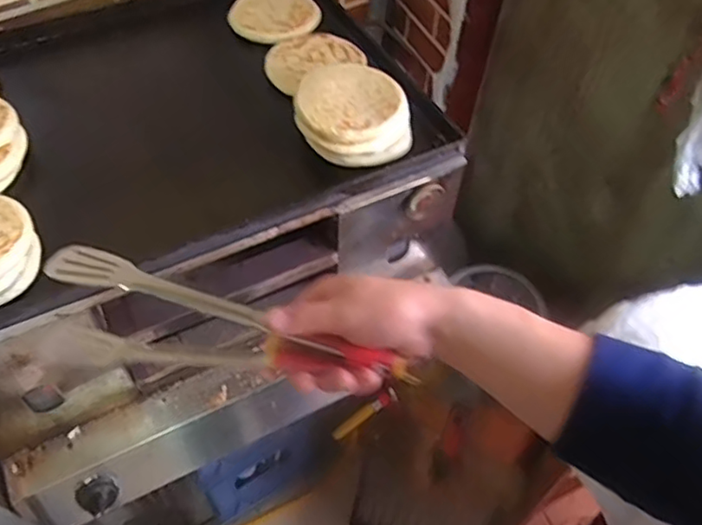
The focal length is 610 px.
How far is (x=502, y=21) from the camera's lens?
3.577ft

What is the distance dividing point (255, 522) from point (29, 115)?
1.106m

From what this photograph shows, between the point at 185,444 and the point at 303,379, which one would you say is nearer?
the point at 303,379

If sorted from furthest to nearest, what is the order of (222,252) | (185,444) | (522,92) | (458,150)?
(185,444) → (522,92) → (458,150) → (222,252)

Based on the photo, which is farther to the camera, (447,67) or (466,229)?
(466,229)

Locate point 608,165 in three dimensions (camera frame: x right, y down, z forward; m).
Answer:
(0.416, -0.156, 0.986)

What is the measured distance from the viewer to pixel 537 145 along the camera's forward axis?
1.135 meters

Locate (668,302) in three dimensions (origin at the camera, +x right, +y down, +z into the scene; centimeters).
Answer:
(40.0, 5.0, 76.9)

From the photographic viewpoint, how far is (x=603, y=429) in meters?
0.434

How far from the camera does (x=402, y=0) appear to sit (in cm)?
134.8

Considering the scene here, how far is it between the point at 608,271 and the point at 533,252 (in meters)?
0.180

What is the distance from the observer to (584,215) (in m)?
1.081

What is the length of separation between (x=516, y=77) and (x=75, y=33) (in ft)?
2.419

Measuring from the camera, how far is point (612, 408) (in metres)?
0.428

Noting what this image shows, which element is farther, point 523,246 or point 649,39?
point 523,246

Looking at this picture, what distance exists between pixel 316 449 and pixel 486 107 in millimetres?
892

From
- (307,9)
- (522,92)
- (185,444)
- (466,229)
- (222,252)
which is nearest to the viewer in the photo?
(222,252)

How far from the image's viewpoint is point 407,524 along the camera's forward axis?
4.858 feet

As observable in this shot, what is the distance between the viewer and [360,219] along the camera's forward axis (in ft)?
2.496

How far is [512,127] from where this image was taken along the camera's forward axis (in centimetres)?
118.1

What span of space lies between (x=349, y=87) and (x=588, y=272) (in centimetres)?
62.3

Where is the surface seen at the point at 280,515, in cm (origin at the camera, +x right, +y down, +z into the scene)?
(-17.4, 62.7, 151.6)

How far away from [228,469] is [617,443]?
3.636 feet
